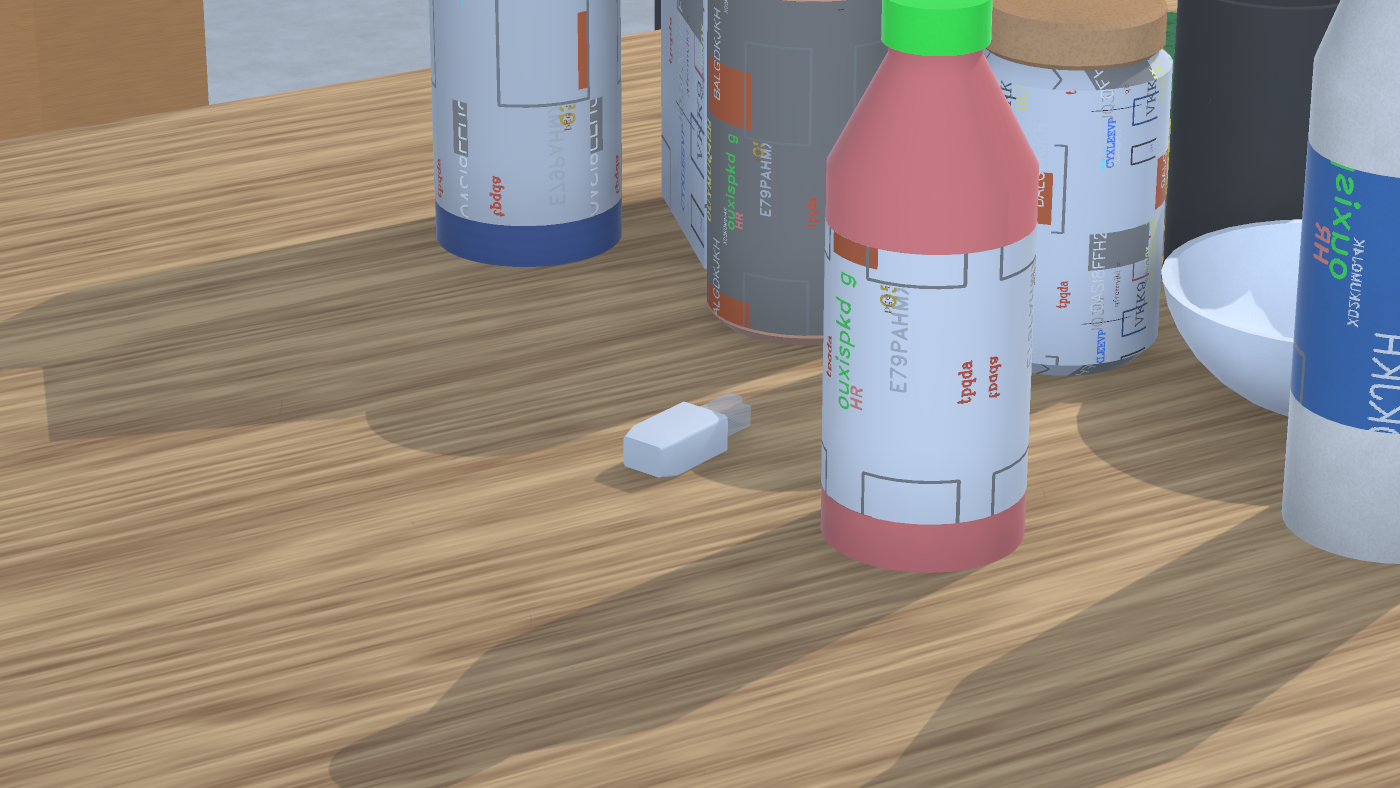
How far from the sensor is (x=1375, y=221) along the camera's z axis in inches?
38.25

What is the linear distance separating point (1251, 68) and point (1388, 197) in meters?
0.190

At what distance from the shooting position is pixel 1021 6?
110.4 cm

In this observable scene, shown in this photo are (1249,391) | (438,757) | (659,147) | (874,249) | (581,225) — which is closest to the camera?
(438,757)

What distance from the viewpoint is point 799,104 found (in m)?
1.122

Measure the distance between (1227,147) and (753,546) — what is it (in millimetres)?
247

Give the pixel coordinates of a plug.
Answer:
[684,435]

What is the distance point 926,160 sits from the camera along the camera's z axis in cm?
96.0

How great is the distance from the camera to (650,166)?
1318mm

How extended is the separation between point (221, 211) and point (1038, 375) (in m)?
0.317

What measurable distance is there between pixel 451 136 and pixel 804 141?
149 millimetres

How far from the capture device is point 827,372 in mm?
1002

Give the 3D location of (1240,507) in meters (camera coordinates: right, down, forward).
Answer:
(0.158, 0.033, 1.043)

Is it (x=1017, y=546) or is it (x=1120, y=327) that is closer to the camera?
(x=1017, y=546)

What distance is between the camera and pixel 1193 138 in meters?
1.173

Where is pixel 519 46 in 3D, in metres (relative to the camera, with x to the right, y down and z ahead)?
(-0.060, -0.116, 1.192)

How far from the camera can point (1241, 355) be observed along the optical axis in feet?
3.521

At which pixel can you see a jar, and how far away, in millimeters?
(1091, 169), 1101 millimeters

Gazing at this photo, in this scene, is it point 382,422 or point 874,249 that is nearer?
point 874,249
